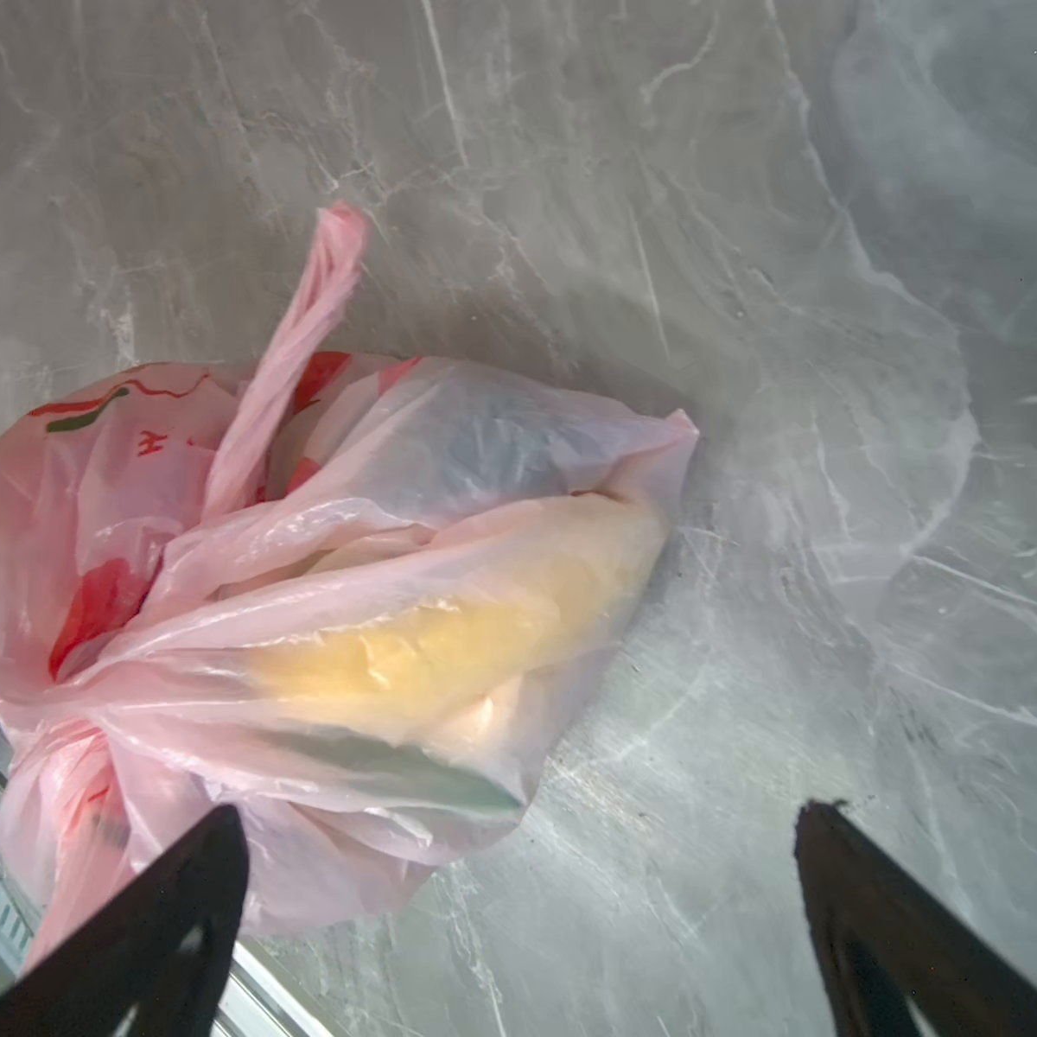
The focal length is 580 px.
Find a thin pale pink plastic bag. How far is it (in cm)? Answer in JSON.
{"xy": [283, 595], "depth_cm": 16.8}
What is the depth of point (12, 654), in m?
0.177
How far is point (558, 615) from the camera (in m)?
0.185
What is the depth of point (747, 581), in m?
0.233
